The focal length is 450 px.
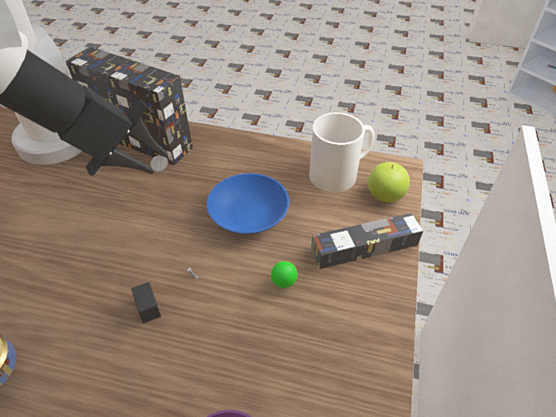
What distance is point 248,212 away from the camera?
2.567 feet

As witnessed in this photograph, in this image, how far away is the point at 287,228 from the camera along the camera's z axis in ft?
2.50

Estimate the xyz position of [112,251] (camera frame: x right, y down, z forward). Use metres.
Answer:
(-0.266, 0.069, 0.731)

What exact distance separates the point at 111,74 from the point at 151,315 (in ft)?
1.39

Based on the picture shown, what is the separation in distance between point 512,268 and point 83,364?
2.145 feet

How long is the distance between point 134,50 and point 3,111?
1667mm

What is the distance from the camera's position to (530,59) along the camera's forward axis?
84.51 inches

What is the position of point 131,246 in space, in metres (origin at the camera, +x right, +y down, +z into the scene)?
(-0.237, 0.061, 0.738)

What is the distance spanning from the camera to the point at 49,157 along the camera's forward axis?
0.85m

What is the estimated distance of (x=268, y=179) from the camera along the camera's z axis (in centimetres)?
79.8

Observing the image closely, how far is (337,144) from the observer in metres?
0.74

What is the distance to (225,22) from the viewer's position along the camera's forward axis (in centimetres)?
274.2

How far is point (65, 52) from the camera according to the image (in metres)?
2.49

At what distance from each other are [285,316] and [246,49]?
2.15 meters

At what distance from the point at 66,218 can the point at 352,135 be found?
520mm

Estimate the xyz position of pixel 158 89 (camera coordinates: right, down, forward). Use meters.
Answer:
(-0.199, -0.197, 0.754)

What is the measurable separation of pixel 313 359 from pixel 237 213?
286 mm

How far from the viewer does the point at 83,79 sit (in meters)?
0.83
